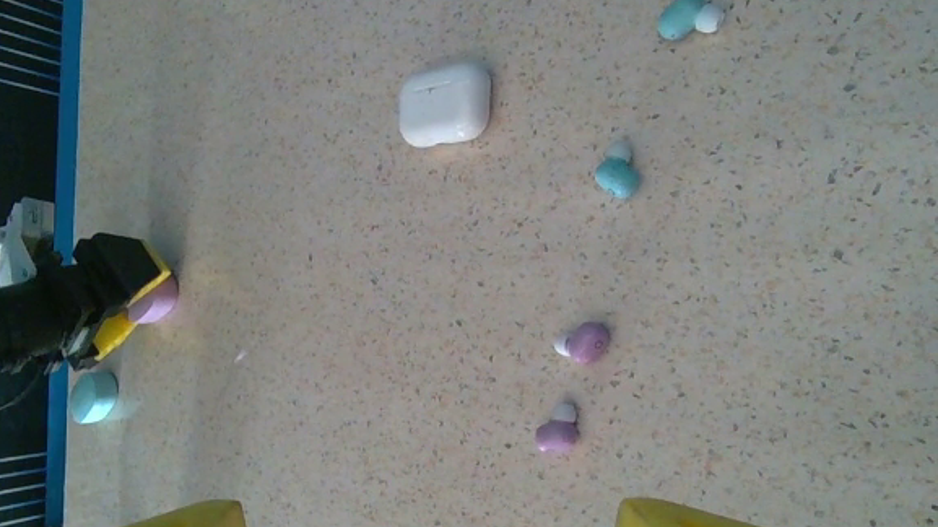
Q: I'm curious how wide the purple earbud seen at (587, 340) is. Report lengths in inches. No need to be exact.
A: roughly 1 in
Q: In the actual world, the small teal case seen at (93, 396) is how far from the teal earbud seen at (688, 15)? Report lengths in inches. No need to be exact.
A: roughly 23 in
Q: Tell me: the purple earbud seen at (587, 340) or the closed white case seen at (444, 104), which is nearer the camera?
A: the purple earbud
